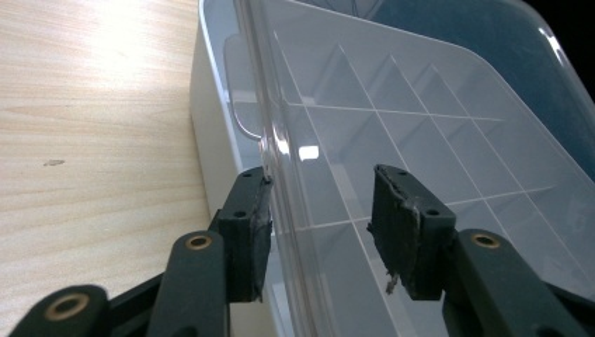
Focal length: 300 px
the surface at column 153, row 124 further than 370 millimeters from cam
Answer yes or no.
No

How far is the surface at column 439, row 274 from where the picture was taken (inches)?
About 2.8 inches from the camera.

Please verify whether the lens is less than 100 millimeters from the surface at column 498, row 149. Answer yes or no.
No

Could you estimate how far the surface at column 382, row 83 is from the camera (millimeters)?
254 millimeters from the camera.

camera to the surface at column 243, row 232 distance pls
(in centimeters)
Roughly 7.2 centimeters from the viewpoint.

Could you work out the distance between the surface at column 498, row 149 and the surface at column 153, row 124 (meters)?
Somewhere around 0.292 meters.

